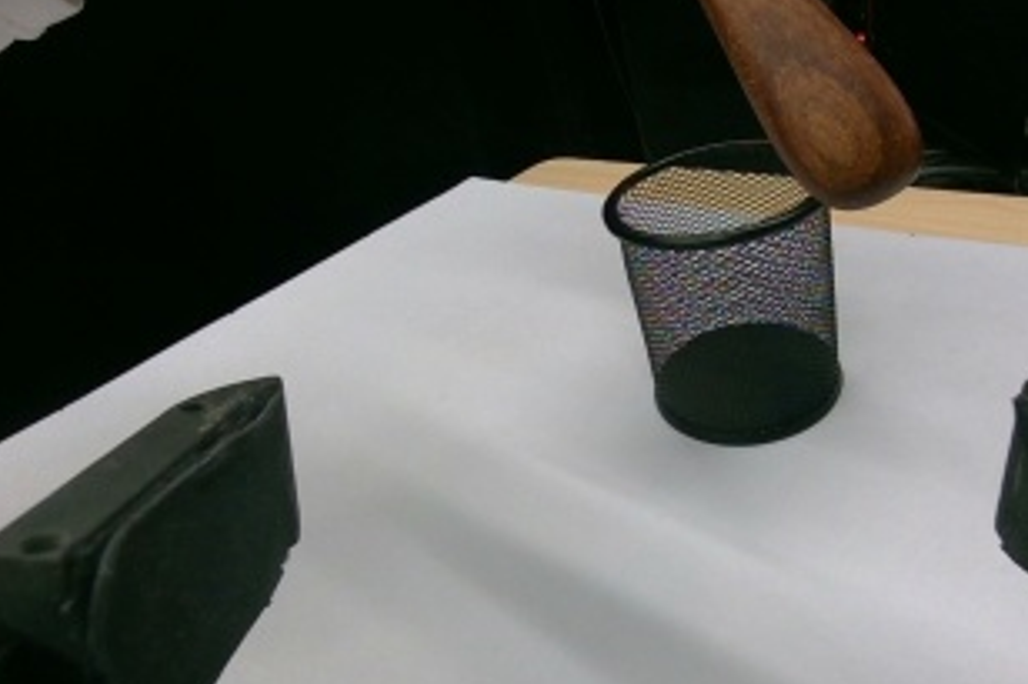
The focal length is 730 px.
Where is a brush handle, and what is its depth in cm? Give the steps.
Pixel: (822, 95)
Edge pixels: (749, 102), (852, 33)
Size in pixels = √((852 − 749)² + (102 − 33)²) = 124 px
Real size ≈ 2.6 cm
Depth = focal length × real size ÷ size in pixels = 730 × 2.6 ÷ 124 = 15.3 cm
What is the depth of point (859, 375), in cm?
31.8
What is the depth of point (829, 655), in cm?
21.8
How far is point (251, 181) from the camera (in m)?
0.896
